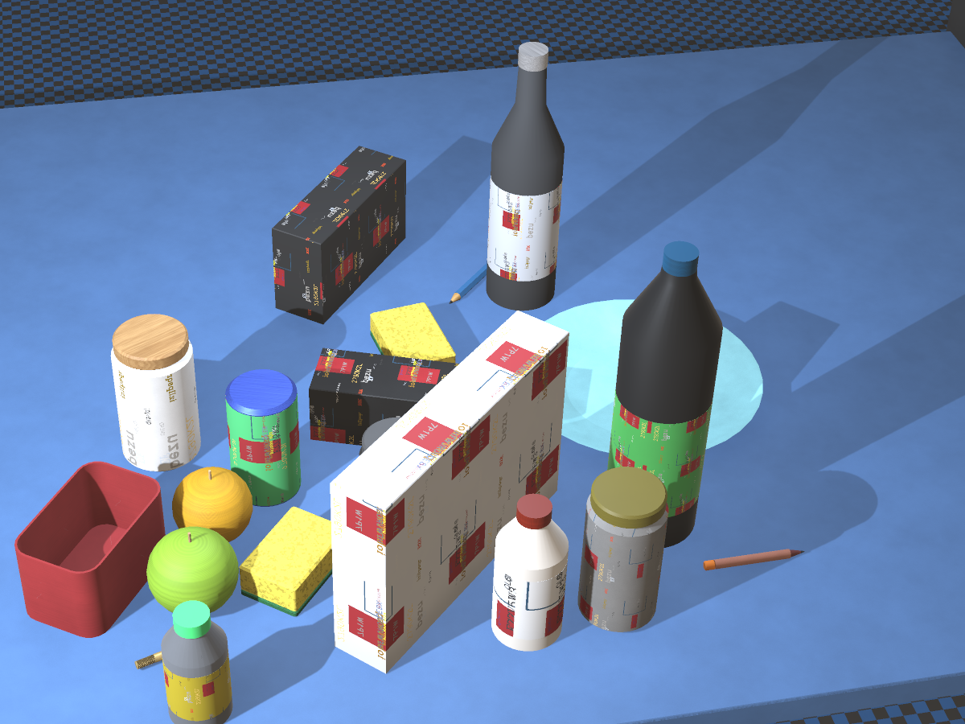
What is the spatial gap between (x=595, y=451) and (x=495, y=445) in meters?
0.239

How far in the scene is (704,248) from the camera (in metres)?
2.093

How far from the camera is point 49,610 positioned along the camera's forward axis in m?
1.603

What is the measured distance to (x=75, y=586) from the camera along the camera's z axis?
156.7cm

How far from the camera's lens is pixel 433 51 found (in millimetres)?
3696

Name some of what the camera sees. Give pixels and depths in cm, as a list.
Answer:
- box [339, 234]: 192.8 cm
- bottle [529, 577]: 155.2 cm

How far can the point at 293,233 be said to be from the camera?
1.907 metres

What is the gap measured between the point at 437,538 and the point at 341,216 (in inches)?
19.23

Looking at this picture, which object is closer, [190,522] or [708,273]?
[190,522]

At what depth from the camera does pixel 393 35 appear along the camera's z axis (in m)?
3.739

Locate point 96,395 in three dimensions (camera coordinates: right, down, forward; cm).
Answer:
(-39.3, 3.4, 186.1)

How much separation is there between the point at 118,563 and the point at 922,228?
1048 mm

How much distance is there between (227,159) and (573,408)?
0.603 metres

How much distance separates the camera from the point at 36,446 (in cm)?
179.8

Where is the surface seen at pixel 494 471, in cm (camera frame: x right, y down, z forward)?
(1.0, 9.7, 162.1)

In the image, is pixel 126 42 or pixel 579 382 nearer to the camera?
pixel 579 382

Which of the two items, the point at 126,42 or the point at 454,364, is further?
the point at 126,42

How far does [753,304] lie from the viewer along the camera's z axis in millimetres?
2014
